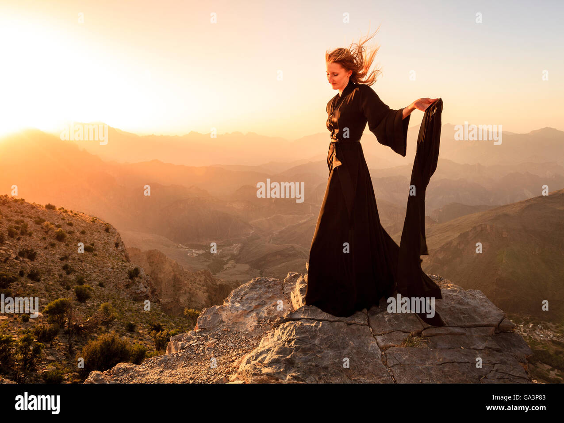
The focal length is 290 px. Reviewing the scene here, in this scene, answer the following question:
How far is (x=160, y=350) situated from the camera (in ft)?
39.2

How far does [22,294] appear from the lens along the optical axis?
41.1 ft

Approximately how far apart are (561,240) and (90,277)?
2843 inches

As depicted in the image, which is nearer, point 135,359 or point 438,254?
point 135,359

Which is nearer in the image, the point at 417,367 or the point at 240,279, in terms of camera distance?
the point at 417,367

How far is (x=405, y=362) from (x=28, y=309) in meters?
14.5

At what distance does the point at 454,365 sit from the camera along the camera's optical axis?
2933 mm

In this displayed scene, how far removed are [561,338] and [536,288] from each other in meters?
12.0

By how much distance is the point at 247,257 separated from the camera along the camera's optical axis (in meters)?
76.6

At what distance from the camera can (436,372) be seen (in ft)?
9.39

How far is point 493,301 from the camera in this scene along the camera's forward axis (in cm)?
4690

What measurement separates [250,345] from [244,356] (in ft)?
2.38

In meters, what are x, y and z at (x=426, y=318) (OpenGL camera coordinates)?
(1.72, -1.28, -3.43)

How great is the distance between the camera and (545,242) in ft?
175

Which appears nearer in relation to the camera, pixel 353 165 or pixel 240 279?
pixel 353 165

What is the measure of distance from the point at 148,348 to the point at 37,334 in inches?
162

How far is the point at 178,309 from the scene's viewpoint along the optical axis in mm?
28692

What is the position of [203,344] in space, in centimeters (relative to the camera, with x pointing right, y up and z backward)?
(-128, -219, -470)

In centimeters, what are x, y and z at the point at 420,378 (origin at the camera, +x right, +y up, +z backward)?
(135, -163, -281)

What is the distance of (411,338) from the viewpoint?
3.27 m

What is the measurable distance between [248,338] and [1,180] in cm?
9773

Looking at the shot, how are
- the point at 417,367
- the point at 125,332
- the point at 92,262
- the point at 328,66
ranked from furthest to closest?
the point at 92,262
the point at 125,332
the point at 328,66
the point at 417,367

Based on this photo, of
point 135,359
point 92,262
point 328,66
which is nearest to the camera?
point 328,66
